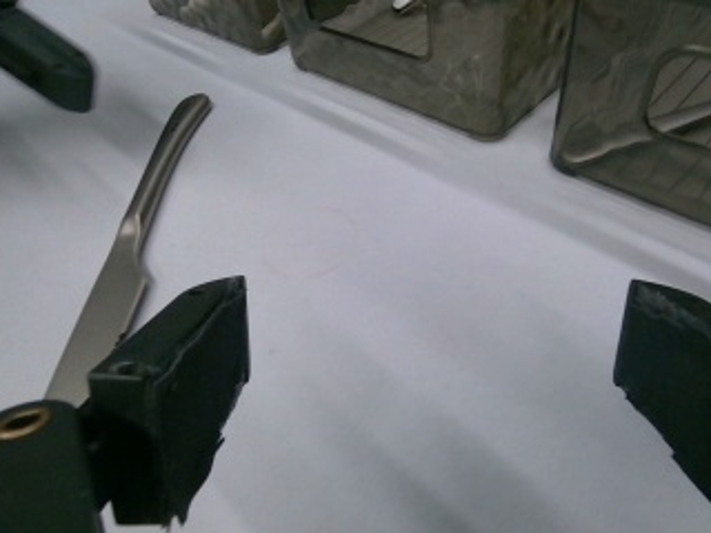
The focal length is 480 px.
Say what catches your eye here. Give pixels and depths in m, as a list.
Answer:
- knife [136, 227]: 0.215 m

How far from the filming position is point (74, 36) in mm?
393

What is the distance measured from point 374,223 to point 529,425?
97 mm

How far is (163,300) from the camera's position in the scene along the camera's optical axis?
18.9 cm

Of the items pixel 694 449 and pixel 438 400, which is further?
pixel 438 400

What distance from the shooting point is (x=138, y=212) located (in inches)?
8.78

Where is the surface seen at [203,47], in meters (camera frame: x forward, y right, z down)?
(0.339, -0.105, -0.151)

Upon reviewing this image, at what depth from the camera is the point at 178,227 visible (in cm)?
21.5

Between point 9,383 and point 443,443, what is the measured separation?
0.153 m

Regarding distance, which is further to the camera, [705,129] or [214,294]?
[705,129]

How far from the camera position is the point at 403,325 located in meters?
0.161

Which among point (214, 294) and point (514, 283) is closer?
point (214, 294)

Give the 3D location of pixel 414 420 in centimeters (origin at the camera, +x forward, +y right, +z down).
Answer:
(13.8, 1.7, 4.5)

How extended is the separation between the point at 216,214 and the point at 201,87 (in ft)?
0.409

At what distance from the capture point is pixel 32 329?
19.2 cm

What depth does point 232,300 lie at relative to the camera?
0.282 feet

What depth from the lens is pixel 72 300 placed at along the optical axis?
19.8 centimetres

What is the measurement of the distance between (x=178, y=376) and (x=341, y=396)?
8.6cm
